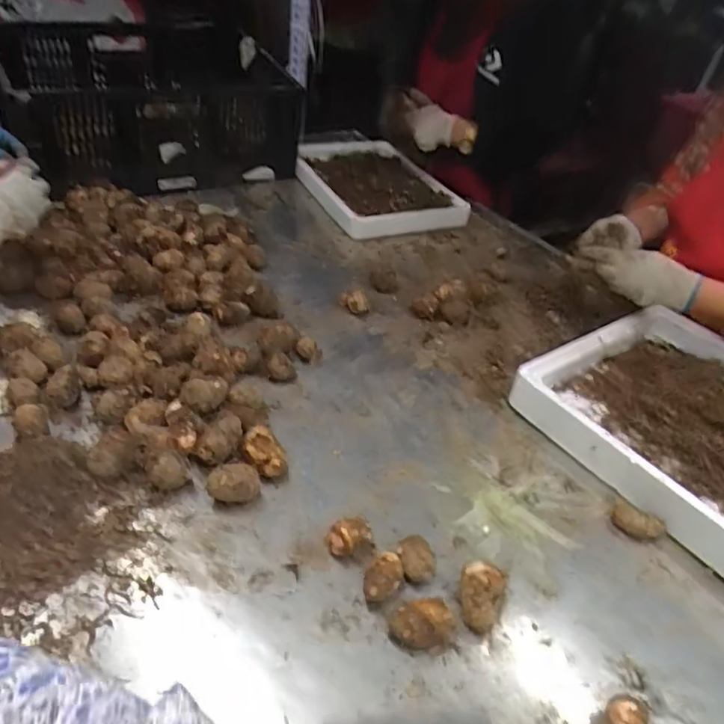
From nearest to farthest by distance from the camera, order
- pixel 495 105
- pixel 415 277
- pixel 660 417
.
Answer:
pixel 660 417
pixel 415 277
pixel 495 105

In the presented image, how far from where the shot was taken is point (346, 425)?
2.549 feet

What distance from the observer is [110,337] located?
82.9 cm

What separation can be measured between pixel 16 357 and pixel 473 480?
0.625m

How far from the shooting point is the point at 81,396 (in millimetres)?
756

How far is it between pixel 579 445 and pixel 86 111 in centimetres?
124.1

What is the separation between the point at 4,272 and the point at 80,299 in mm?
162

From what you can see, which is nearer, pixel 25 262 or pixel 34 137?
pixel 25 262

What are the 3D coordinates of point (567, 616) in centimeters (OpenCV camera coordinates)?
(21.4, 26.6, 59.2)

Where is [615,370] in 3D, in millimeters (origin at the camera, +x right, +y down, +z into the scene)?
(398, 14, 892)

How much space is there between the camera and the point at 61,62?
1569 millimetres

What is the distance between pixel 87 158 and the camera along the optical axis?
1.331 meters

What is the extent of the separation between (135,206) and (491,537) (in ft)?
3.260

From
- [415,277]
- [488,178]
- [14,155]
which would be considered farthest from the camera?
[488,178]

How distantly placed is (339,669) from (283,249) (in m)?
0.884

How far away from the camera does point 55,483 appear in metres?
0.606

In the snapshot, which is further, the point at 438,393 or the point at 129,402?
the point at 438,393

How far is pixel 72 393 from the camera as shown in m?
0.743

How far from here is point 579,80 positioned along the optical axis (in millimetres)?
1427

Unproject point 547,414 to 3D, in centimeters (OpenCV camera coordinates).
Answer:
(25.2, 7.2, 77.2)

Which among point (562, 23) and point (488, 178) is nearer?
point (562, 23)

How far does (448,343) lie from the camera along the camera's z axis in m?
1.004

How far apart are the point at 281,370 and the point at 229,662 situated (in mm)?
407
